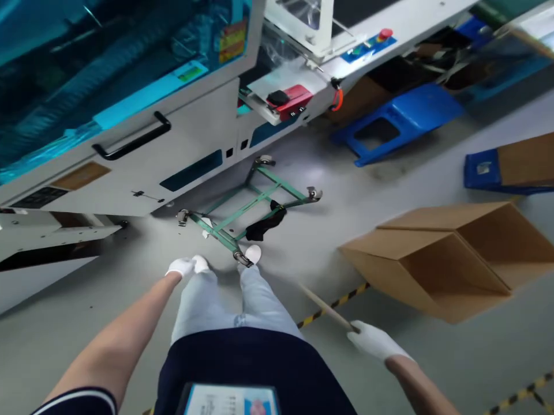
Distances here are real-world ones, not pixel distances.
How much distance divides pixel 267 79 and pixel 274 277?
1.439 m

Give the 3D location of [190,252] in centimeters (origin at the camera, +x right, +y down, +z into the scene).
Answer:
(-62.8, 44.9, 123.7)

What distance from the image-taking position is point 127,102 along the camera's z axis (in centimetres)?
37.3

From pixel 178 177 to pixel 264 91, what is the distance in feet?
1.924

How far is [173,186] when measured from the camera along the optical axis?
0.878 metres

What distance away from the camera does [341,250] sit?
4.890 feet

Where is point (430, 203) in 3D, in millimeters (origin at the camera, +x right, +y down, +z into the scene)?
(1251, -48, 1991)

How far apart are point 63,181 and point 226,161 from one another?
793 millimetres

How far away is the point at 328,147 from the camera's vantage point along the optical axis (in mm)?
1571

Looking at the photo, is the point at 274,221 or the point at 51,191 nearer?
the point at 51,191

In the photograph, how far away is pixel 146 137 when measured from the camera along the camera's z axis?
37.5cm

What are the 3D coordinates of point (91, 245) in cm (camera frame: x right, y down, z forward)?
(-135.3, 37.8, 103.0)

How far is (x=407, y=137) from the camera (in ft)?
4.344

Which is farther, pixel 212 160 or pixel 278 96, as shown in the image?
pixel 212 160

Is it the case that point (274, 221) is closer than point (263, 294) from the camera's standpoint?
No

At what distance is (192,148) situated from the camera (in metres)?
0.693

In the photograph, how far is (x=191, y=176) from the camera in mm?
946

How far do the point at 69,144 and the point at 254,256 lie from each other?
3.919 feet

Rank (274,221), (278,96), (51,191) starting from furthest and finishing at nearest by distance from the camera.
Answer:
(274,221)
(278,96)
(51,191)

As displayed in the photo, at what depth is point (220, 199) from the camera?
1290mm

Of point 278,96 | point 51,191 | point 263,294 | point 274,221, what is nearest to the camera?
point 51,191

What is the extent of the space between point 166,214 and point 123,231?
0.383m

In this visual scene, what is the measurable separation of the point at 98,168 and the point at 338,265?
1627 millimetres
